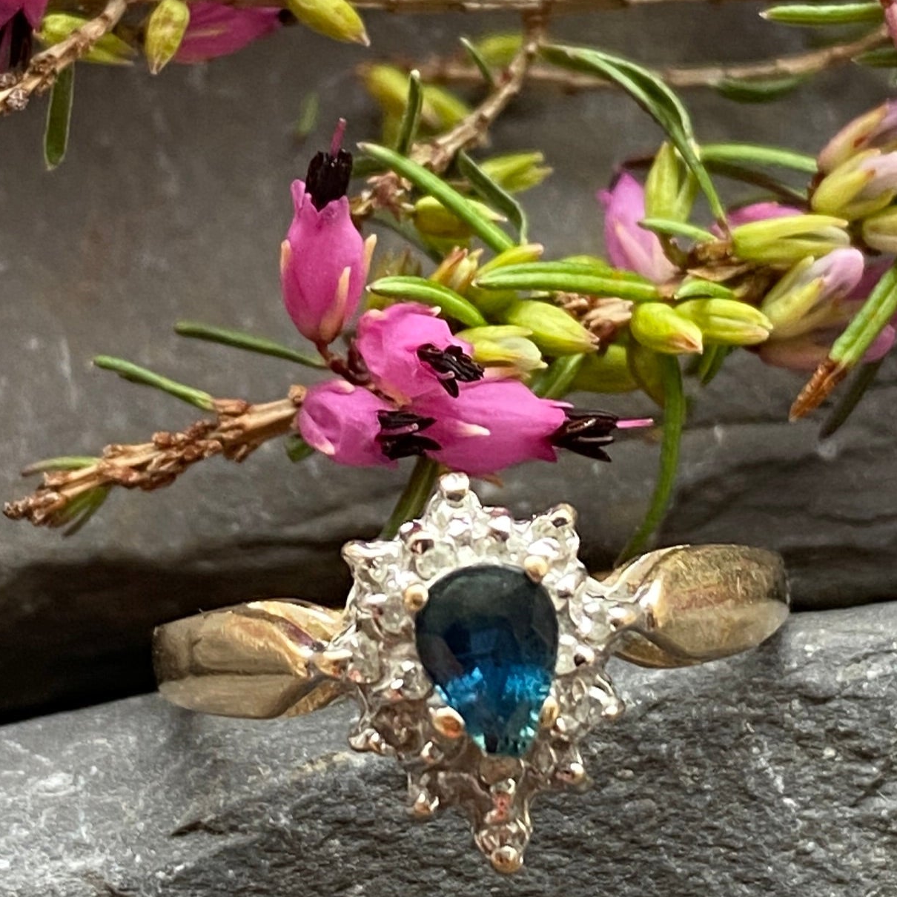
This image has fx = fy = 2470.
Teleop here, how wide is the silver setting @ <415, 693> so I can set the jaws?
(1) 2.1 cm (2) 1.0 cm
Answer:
2
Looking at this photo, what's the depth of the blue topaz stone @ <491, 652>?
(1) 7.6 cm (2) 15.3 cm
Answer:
1
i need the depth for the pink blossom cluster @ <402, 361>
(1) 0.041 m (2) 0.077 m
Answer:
2
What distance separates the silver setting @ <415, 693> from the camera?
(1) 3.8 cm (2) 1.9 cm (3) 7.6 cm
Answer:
3
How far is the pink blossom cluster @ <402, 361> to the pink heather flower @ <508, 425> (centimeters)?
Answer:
0.4 cm.
